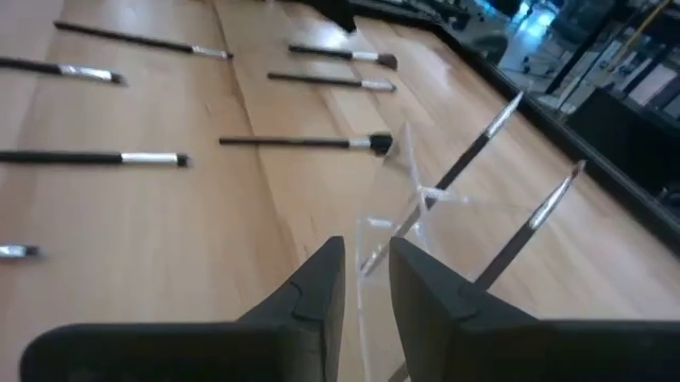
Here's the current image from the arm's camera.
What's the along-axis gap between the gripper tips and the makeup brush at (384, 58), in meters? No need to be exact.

0.38 meters

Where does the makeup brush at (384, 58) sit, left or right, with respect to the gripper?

right

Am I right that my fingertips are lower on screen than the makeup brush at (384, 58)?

yes

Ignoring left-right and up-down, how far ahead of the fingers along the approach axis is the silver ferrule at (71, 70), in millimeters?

169 millimeters

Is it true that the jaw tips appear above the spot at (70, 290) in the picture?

yes

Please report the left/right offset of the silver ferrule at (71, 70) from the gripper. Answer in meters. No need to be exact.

left 0.20 meters

